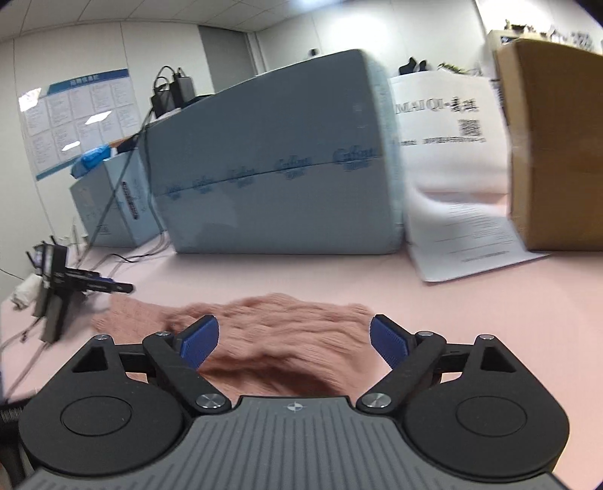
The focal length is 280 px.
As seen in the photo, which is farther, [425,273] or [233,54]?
[233,54]

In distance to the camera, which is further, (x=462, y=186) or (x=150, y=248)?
(x=150, y=248)

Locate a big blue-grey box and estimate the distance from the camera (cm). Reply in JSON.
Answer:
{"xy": [283, 188], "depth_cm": 40.1}

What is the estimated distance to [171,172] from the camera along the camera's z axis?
1.584 feet

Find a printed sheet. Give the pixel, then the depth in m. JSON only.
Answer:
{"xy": [470, 234], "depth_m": 0.373}

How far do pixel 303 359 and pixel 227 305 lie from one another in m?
0.136

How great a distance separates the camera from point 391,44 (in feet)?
9.434

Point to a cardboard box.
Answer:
[557, 150]

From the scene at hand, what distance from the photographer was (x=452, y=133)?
0.461 m

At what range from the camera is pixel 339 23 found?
3012 mm

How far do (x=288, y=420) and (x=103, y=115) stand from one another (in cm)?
285.4

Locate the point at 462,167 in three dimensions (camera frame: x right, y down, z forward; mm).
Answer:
(330, -163, 455)

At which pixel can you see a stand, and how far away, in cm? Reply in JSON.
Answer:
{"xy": [56, 286], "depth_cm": 35.9}

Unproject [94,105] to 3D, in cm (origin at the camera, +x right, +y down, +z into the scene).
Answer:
(-178.9, -132.2, 181.1)

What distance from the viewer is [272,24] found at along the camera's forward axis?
3.372 meters

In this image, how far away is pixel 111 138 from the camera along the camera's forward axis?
6.710 feet

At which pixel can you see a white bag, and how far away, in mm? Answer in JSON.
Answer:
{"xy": [445, 124], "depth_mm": 470}

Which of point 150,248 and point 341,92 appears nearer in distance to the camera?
point 341,92

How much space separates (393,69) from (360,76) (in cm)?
380.2

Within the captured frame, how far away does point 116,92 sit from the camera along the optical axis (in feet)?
6.510

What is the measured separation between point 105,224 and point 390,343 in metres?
0.961

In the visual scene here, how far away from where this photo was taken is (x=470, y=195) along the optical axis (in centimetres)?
46.9
